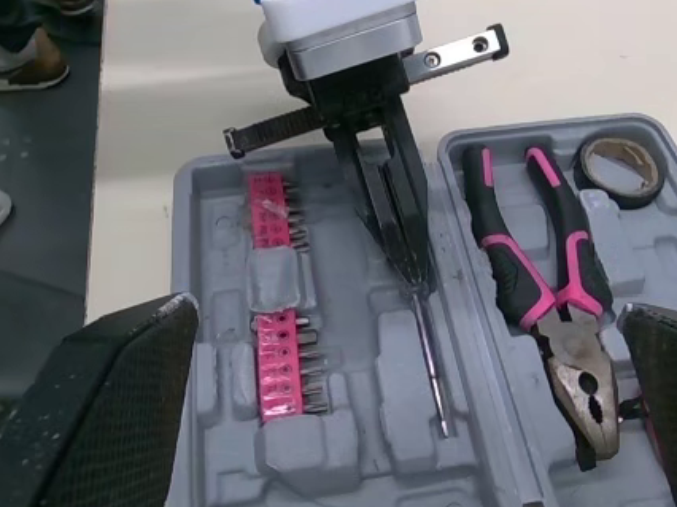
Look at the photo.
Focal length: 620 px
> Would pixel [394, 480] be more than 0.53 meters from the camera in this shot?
no
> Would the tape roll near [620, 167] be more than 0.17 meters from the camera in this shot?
yes
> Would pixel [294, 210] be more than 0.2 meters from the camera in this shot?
yes
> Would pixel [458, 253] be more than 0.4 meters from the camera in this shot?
no
